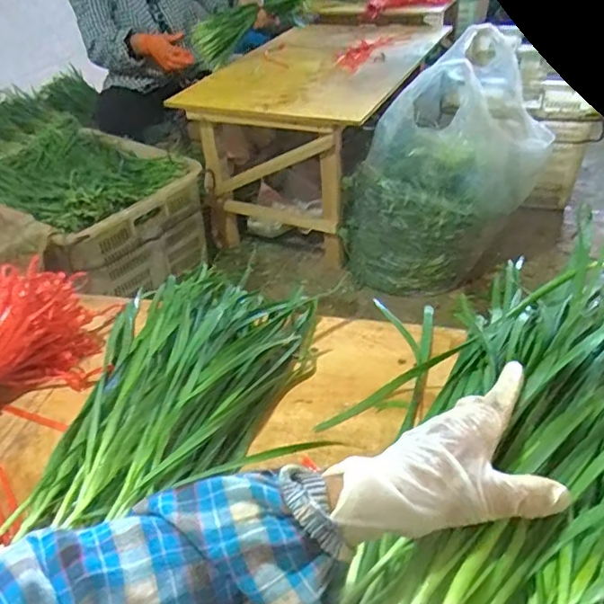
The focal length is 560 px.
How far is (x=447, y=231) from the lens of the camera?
1474 millimetres

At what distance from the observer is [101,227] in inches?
54.51

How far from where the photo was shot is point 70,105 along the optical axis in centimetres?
246.3

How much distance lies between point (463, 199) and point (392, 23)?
945mm

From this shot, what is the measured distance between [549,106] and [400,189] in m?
0.590

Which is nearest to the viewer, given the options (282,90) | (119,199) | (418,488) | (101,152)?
(418,488)

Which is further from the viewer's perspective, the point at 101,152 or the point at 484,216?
the point at 101,152

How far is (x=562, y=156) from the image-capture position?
1.774m

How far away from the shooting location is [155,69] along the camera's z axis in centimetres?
185.7

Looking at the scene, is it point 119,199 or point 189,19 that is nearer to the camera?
point 119,199

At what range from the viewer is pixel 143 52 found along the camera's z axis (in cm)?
176.0

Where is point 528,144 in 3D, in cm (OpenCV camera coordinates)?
(55.9, -39.0, 139.4)

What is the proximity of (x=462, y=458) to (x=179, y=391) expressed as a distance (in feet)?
0.860

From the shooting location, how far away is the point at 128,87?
189.8 centimetres

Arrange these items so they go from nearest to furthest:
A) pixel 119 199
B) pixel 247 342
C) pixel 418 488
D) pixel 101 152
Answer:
pixel 418 488, pixel 247 342, pixel 119 199, pixel 101 152

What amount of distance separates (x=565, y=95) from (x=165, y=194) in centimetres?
117.8

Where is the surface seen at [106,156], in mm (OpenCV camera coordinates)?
(-622, -462, 1792)

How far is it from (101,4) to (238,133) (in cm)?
58.3

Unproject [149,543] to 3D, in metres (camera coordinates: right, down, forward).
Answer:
(-0.081, 0.128, 0.298)

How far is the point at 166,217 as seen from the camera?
1528mm

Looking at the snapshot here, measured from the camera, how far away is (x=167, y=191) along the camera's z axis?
1491mm

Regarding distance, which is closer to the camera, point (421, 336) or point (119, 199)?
point (421, 336)

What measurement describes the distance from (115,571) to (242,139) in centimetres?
159.7
